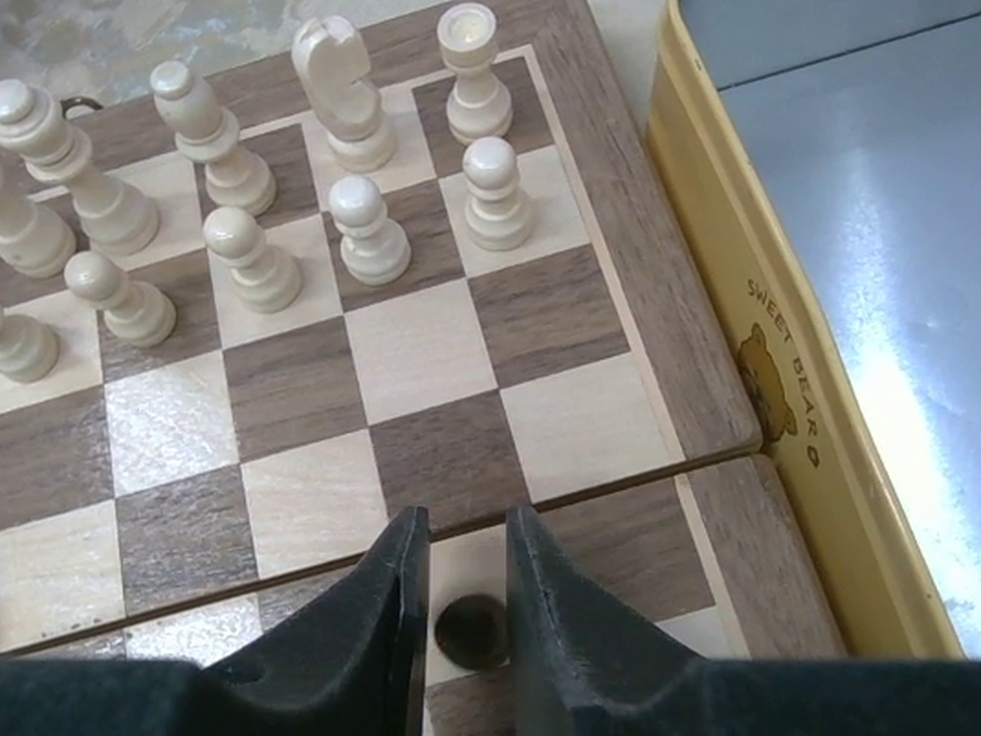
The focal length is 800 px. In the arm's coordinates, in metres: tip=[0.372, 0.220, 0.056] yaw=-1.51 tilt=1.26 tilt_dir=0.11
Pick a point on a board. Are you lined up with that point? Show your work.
Board: pixel (165, 479)
Where the gripper would land if lowered vertically: (481, 547)
Error right in the picture ≈ -0.072 m
Error up in the picture ≈ 0.016 m
Picture right, in the arm's axes = (cos(yaw), sin(yaw)) = (cos(-1.51), sin(-1.51)) = (0.061, -0.998)
Picture up, in the arm's axes = (-sin(yaw), cos(yaw)) = (0.998, 0.061)
Move = error right × picture right + error up × picture up = -0.072 × (0.061, -0.998) + 0.016 × (0.998, 0.061) = (0.012, 0.073) m
New position = tip + move = (0.372, 0.220) + (0.012, 0.073) = (0.384, 0.293) m
Length of the move = √(0.012² + 0.073²) = 0.074 m
Lined up (within 0.02 m)? 0.074 ≥ 0.02, so no
